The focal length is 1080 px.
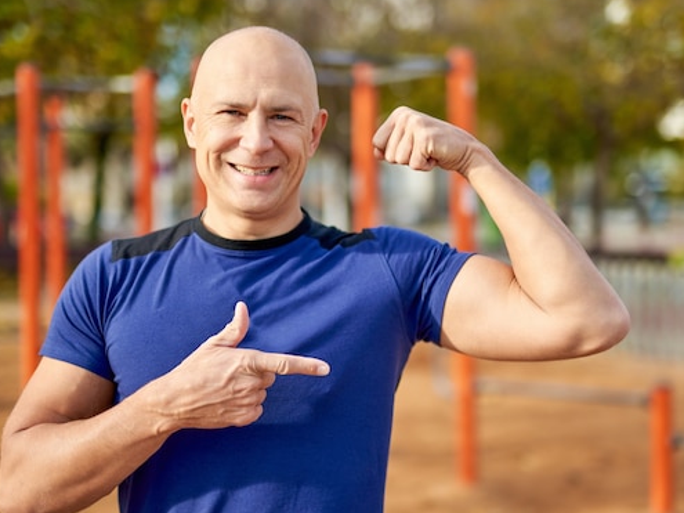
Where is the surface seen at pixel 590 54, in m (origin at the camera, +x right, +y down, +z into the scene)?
(4.22, -3.42, 18.20)

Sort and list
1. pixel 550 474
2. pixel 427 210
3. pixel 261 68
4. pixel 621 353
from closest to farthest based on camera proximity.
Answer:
pixel 261 68
pixel 550 474
pixel 621 353
pixel 427 210

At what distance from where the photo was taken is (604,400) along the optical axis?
5427 millimetres

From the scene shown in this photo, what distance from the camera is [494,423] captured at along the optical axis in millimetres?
7812

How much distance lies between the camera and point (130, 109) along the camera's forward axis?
21812mm

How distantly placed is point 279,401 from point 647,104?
16.9 m

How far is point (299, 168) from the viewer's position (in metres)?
1.77

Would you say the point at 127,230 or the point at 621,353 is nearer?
the point at 621,353

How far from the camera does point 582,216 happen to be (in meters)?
42.7

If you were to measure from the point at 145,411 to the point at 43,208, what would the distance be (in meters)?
26.5

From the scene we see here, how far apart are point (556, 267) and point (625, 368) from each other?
30.0ft

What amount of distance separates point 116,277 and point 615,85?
1652 cm

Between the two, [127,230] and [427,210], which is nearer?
[127,230]

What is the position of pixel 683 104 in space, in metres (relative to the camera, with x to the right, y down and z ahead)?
(5.38, -2.39, 16.89)

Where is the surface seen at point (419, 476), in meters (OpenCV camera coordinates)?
(0.45, 1.29, 6.31)

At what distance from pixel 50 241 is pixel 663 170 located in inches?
1603

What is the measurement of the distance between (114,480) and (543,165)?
25.1 metres

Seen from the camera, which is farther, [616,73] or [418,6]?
[418,6]

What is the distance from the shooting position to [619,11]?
17.6 metres

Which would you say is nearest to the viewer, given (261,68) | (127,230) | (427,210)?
(261,68)

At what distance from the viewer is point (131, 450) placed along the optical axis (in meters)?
1.57

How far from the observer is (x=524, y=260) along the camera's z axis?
5.68 feet

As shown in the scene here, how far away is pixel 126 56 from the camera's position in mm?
13464
